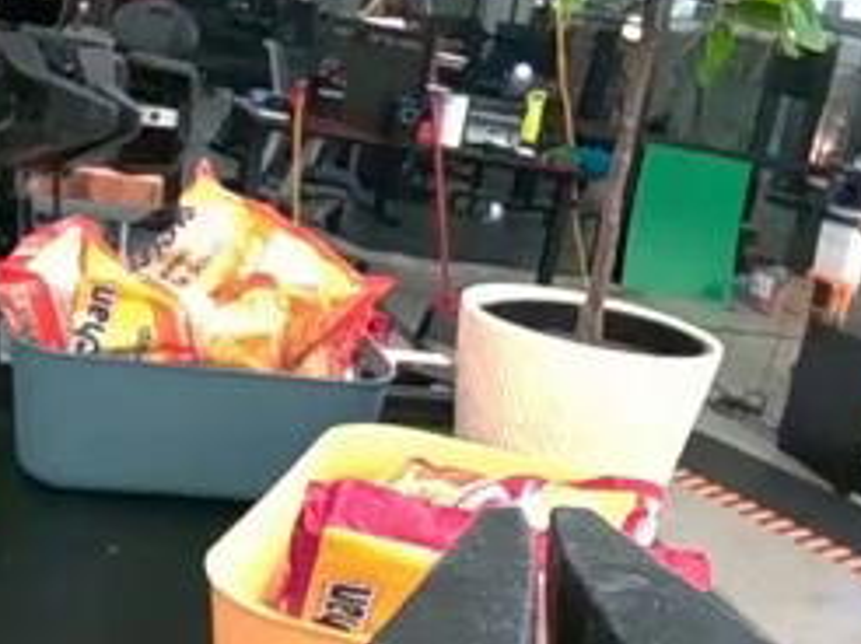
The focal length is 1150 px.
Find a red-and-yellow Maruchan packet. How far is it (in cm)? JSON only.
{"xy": [127, 313], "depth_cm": 55.3}
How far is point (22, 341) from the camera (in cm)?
55.7
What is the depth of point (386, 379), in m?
0.61
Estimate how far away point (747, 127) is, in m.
5.33
